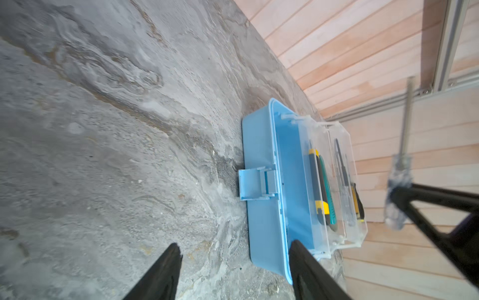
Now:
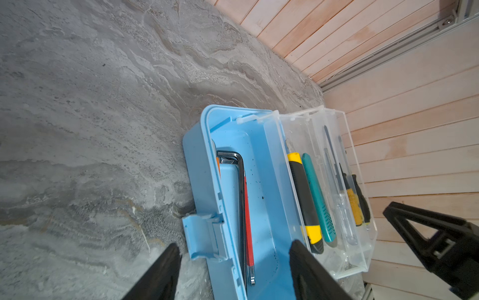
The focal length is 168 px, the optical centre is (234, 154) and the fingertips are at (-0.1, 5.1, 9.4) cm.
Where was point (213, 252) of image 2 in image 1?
[261, 193]
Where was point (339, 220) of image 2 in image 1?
[341, 206]
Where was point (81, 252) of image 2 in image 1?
[188, 164]
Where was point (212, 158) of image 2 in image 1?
[272, 129]
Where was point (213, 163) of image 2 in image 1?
[273, 132]
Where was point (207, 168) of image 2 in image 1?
[266, 136]
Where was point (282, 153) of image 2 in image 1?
[308, 148]
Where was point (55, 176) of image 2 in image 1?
[182, 113]
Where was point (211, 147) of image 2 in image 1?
[273, 123]
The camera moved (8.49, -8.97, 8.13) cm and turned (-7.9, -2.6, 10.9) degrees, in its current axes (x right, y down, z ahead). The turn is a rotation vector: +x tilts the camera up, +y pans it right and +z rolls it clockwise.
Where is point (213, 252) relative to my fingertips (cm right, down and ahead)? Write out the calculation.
In image 1: (261, 193)
Lens distortion: small
Without the rotation = (261, 193) rotated by (7.9, 2.6, -10.9) degrees = (273, 163)
Shift in y = 163 - 252 = -89 px
Pixels from centre = 163 - 154 = 9 px
Depth = (focal length * move down - pixels from centre * move ahead) / shift = (168 * (-8.97) - 9 * 8.13) / (-89) = (-1506.96 - 73.17) / (-89) = -1580.13 / (-89) = 17.8 cm
Right of the camera ≈ -2.3 cm
Down from the camera ≈ 9.7 cm
Offset = (right, down, depth) - fingertips = (-2.3, 9.7, 17.8) - (-0.1, 5.1, 9.4) = (-2.2, 4.6, 8.4) cm
Would the fingertips close on that exact spot? no
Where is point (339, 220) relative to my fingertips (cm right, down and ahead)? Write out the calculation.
In image 1: (341, 206)
Lens distortion: small
Without the rotation = (341, 206) rotated by (7.9, 2.6, -10.9) degrees = (355, 161)
Shift in y = 161 - 220 = -59 px
Pixels from centre = 161 - 154 = 7 px
Depth = (focal length * move down - pixels from centre * move ahead) / shift = (168 * (-8.97) - 7 * 8.13) / (-59) = (-1506.96 - 56.91) / (-59) = -1563.87 / (-59) = 26.5 cm
Right of the camera ≈ 16.5 cm
Down from the camera ≈ 9.7 cm
Offset = (right, down, depth) - fingertips = (16.5, 9.7, 26.5) - (-0.1, 5.1, 9.4) = (16.6, 4.6, 17.1) cm
Would the fingertips close on that exact spot? no
